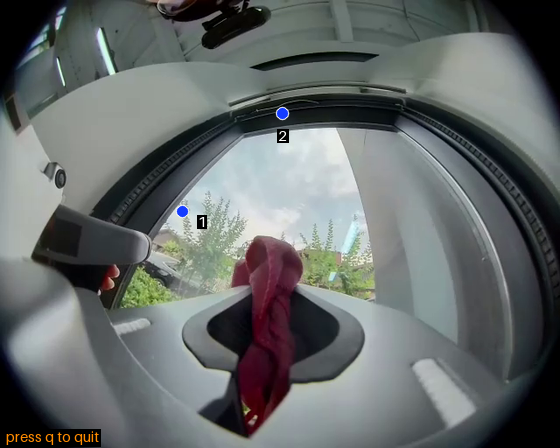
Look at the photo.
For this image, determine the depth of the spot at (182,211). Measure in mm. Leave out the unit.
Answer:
2265
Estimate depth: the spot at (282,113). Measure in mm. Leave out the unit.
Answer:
417
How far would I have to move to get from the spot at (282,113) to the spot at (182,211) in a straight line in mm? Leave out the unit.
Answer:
2676
